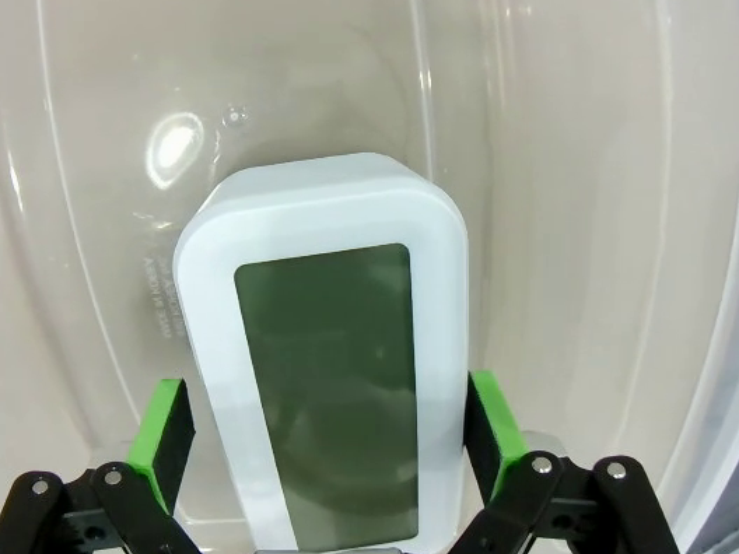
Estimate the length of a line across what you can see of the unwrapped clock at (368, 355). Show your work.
Real size ≈ 6.5 cm
Opposite edges: (195, 355), (466, 355)
Apparent size = 466 - 195 = 271 px
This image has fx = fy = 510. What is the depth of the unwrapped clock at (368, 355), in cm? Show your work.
Depth = focal length * real size / apparent size = 510 * 6.5 / 271 = 12.2 cm
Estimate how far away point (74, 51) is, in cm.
13.6
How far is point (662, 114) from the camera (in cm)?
15.4
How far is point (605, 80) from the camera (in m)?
0.148
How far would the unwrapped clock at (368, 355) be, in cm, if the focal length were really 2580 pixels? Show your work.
Depth = focal length * real size / apparent size = 2580 * 6.5 / 271 = 61.9 cm
